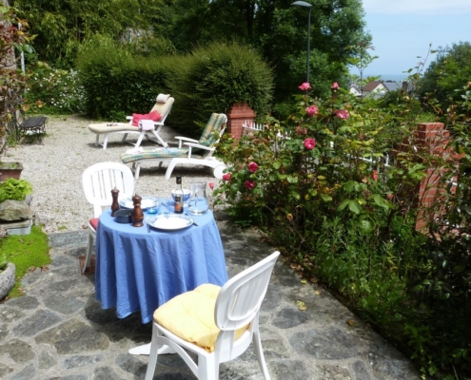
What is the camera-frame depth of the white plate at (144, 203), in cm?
327.9
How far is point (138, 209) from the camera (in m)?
2.93
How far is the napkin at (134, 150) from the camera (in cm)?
732.8
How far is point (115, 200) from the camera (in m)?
3.22
